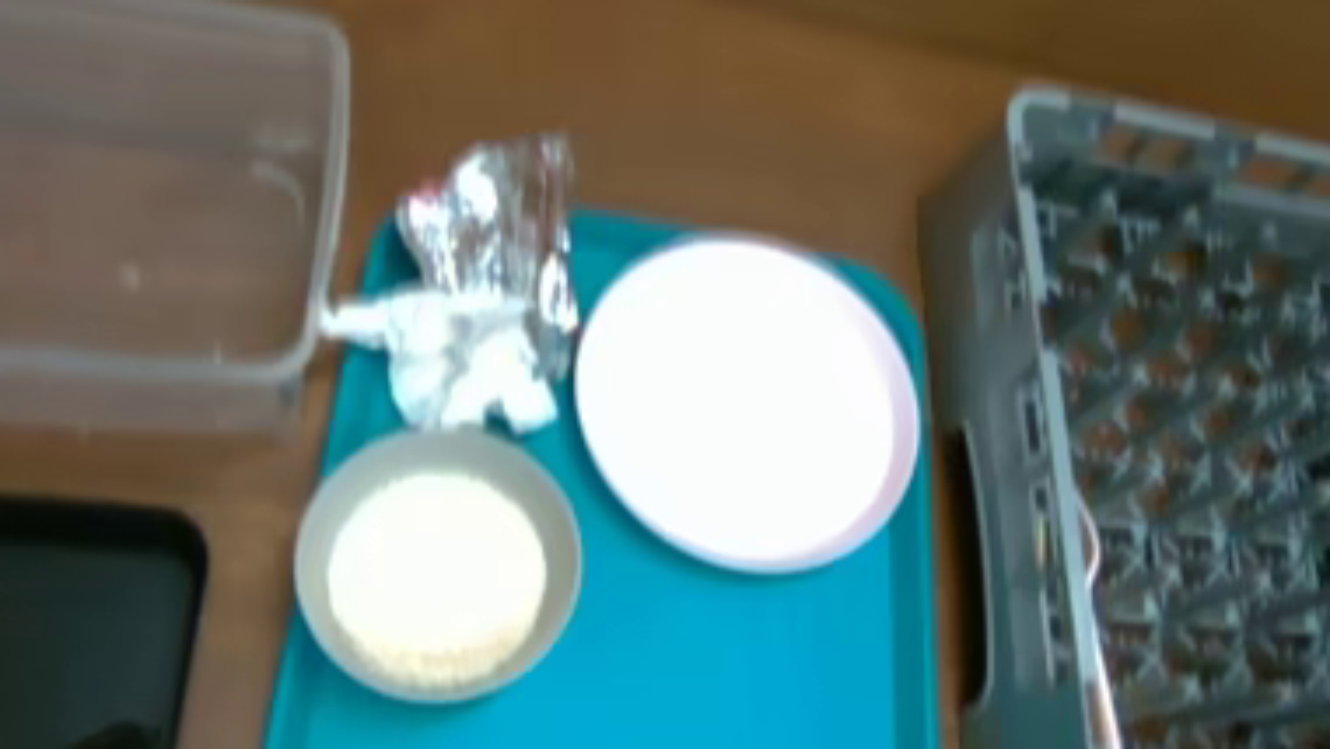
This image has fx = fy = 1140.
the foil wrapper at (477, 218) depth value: 572 millimeters
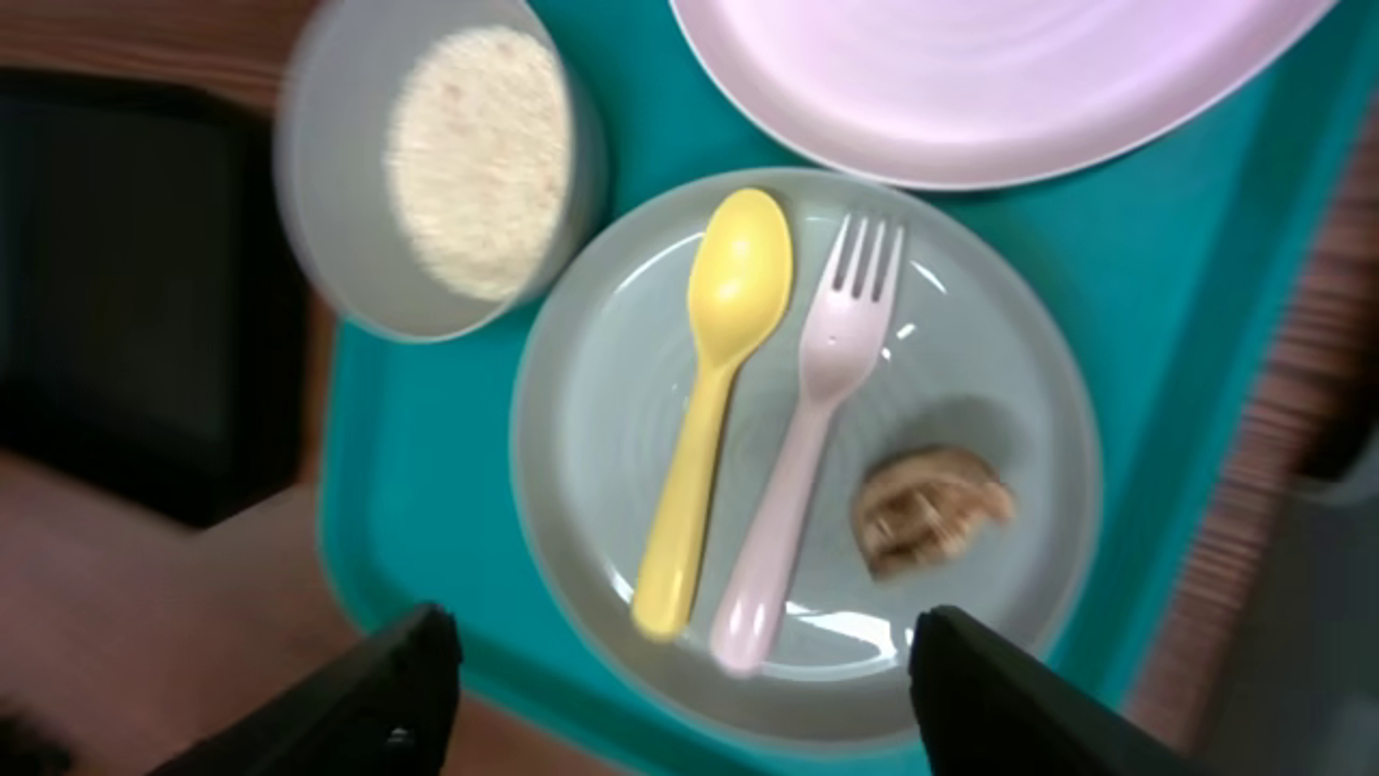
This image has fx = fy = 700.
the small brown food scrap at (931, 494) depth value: 208 millimeters
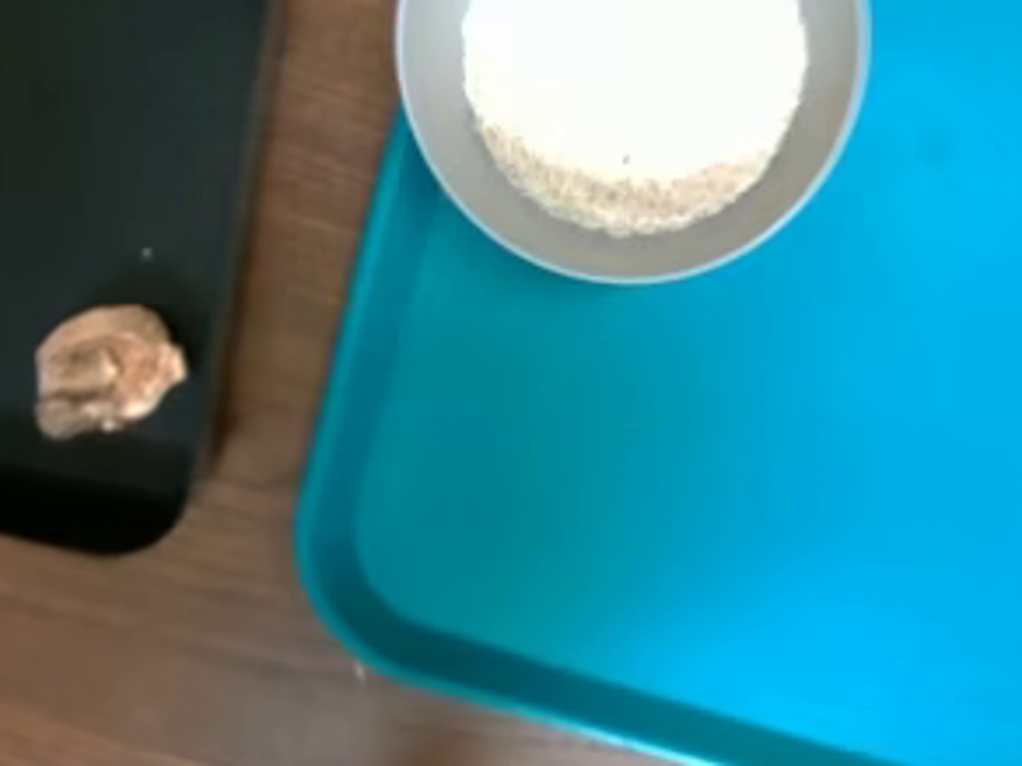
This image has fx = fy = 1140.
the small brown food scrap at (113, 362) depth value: 337 millimeters
